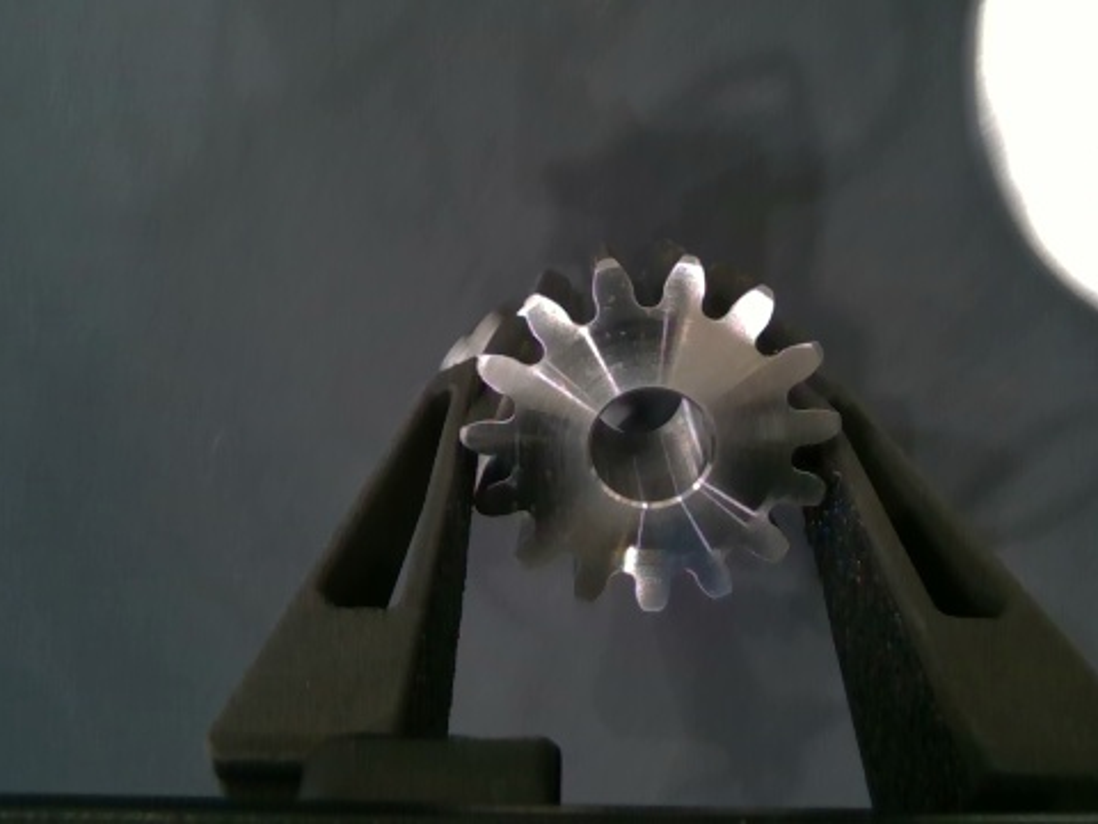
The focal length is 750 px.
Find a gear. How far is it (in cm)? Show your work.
Position in the image: (646, 442)
Endpoints: (511, 503), (818, 349)
Size in the image = √((818 - 511)² + (503 - 349)²) = 343 px
True size ≈ 4.6 cm
Distance from the camera = focal length · true size / size in the image = 750 · 4.6 / 343 = 10.1 cm
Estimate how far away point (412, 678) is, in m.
0.070
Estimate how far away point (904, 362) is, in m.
0.180
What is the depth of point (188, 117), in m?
0.180
